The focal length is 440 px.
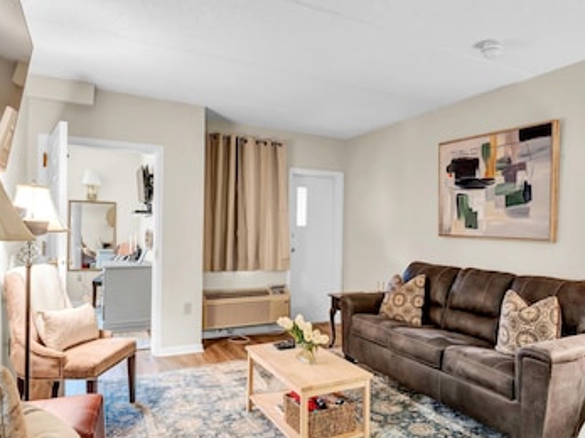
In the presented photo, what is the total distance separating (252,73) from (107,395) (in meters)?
2.63

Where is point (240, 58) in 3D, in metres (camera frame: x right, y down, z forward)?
(-0.35, -1.14, 3.28)

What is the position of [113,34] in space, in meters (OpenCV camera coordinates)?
(-1.10, -1.16, 3.01)

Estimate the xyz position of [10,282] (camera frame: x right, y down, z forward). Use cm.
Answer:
(-163, 38, 281)

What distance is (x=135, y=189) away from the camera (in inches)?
283

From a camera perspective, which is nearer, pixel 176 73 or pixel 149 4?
pixel 149 4

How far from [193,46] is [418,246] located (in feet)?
9.06

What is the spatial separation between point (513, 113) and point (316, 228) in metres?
2.96

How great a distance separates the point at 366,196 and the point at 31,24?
11.7ft

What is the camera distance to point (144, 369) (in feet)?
12.9

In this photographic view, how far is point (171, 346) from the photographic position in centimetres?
441

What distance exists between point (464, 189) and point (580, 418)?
2.11m

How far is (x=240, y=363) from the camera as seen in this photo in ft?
13.3

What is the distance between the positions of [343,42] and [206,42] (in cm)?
90

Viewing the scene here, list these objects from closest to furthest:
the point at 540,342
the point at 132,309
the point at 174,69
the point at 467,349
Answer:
1. the point at 540,342
2. the point at 467,349
3. the point at 174,69
4. the point at 132,309

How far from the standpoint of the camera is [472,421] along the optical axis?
8.77 feet

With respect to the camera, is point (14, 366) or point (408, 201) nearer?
point (14, 366)

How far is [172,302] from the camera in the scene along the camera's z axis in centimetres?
444

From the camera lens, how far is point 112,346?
9.84 feet

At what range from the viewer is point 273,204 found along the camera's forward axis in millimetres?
5386

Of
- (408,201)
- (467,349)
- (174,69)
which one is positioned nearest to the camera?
(467,349)

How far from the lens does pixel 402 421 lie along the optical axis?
270 cm

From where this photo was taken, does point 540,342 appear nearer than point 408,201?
Yes
